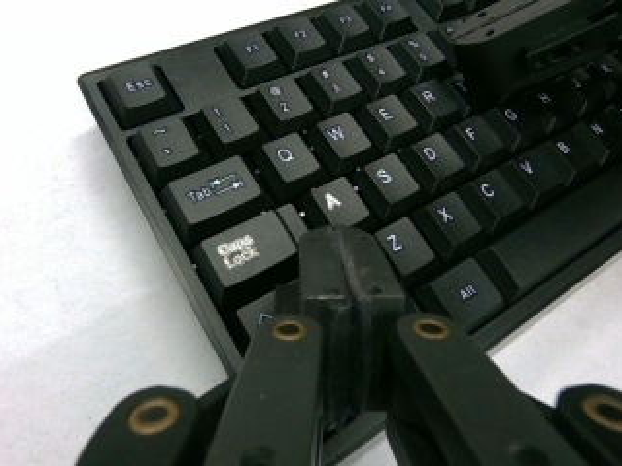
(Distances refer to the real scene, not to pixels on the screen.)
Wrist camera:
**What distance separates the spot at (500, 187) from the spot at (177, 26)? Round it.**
About 13 cm

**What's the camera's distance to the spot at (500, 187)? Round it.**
About 13 cm

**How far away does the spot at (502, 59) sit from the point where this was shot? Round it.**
About 14 cm

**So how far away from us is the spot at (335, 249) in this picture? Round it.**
About 9 cm

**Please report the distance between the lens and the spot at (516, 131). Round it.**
About 14 cm

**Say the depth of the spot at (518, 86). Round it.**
About 14 cm

